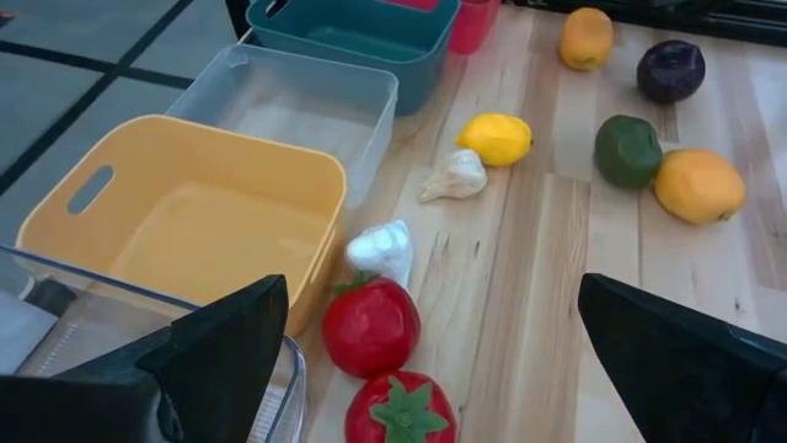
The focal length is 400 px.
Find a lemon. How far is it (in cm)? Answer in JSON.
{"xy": [496, 134], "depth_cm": 36.9}
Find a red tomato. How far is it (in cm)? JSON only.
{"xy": [373, 320], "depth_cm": 25.4}
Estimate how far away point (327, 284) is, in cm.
32.5
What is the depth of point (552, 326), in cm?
31.5
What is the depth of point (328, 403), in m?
0.285
